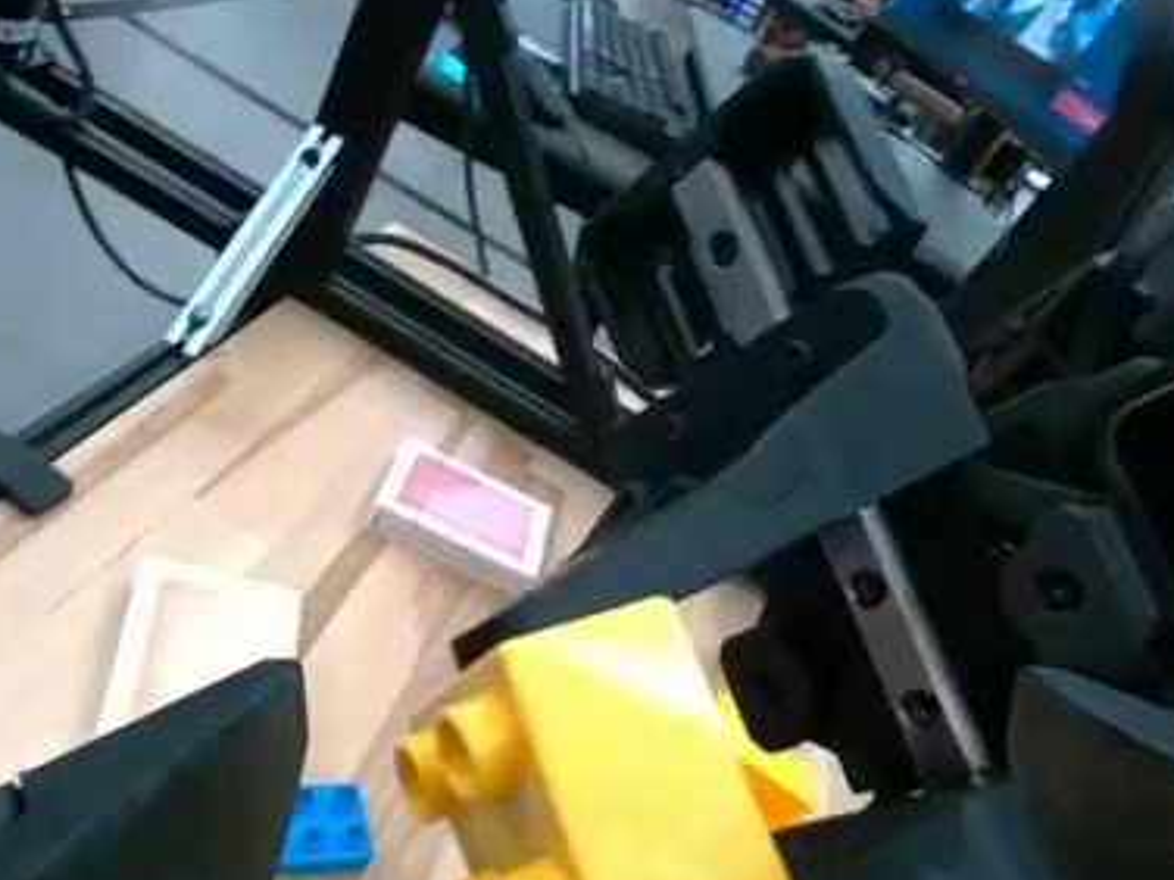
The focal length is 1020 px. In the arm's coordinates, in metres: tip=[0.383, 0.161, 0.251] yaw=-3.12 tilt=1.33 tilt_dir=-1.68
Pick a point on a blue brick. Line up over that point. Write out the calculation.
Blue brick: pixel (329, 844)
Spot straight below the gripper: (666, 706)
Error right in the image ~ 0.018 m (measured in the arm's xy plane; from this camera angle, the point appears left of the landing spot)
Error up in the image ~ 0.155 m (measured in the arm's xy plane; from this camera angle, the point appears below the landing spot)
Image right, in the arm's axes = (cos(yaw), sin(yaw)) = (cos(-3.12), sin(-3.12)) = (-1.000, -0.022)
Image up, in the arm's axes = (-sin(yaw), cos(yaw)) = (0.022, -1.000)
Move = error right * image right + error up * image up = 0.018 * (-1.000, -0.022) + 0.155 * (0.022, -1.000) = (-0.015, -0.155) m
New position = tip + move = (0.383, 0.161) + (-0.015, -0.155) = (0.368, 0.006) m
Distance to move = sqrt((-0.015)**2 + (-0.155)**2) = 0.156 m
Lined up to begin with (within 0.02 m)? 0.156 >= 0.02, so no
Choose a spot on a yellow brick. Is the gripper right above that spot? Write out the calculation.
Yellow brick: pixel (572, 762)
Spot straight below the gripper: (666, 706)
Error right in the image ~ -0.012 m
Error up in the image ~ -0.014 m
Image right, in the arm's axes = (cos(yaw), sin(yaw)) = (cos(-3.12), sin(-3.12)) = (-1.000, -0.022)
Image up, in the arm's axes = (-sin(yaw), cos(yaw)) = (0.022, -1.000)
Move = error right * image right + error up * image up = -0.012 * (-1.000, -0.022) + (-0.014) * (0.022, -1.000) = (0.012, 0.014) m
New position = tip + move = (0.383, 0.161) + (0.012, 0.014) = (0.395, 0.175) m
Distance to move = sqrt(0.012**2 + 0.014**2) = 0.018 m
Lined up (within 0.02 m)? 0.018 < 0.02, so yes
